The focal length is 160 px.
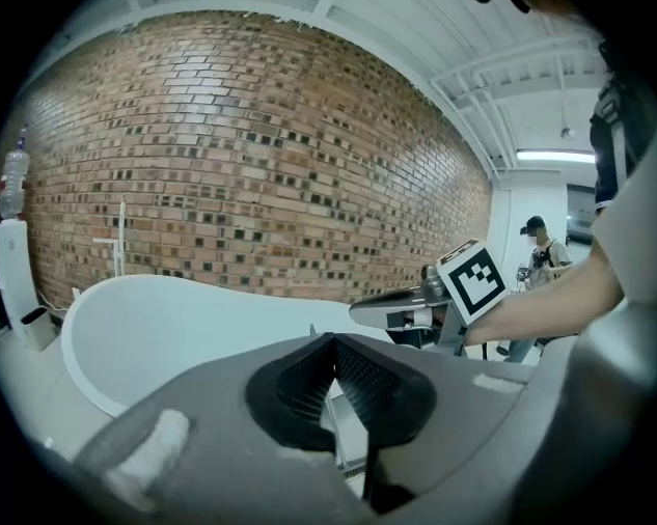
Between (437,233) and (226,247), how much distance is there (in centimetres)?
171.0

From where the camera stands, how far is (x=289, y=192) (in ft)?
2.456

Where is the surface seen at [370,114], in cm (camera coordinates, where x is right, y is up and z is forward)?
(27.0, 97.8, 77.9)

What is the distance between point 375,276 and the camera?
112.8 cm

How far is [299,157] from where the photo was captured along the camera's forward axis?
2.348 ft

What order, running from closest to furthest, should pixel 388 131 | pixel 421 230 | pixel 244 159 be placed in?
pixel 244 159
pixel 388 131
pixel 421 230

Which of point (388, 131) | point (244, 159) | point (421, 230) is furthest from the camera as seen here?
point (421, 230)

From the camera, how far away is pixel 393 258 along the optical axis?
3.813 feet

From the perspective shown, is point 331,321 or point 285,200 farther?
point 331,321

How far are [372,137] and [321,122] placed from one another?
1.157 feet

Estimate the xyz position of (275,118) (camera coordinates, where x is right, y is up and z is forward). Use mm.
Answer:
(-275, 733, 608)

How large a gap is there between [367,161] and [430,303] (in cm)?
99.9

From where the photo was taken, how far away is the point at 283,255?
2.710 feet

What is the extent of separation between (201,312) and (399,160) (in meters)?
1.524

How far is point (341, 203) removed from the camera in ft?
2.882

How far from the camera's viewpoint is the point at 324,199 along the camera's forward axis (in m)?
0.832

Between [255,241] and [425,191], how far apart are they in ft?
4.403

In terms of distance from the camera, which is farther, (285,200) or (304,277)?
(304,277)

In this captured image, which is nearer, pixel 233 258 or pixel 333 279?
pixel 233 258

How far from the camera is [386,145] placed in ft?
2.911

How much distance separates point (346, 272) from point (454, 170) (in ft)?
5.359

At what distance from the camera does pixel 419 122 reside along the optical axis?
942 millimetres

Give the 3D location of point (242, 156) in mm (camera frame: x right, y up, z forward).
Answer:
(-416, 508, 610)
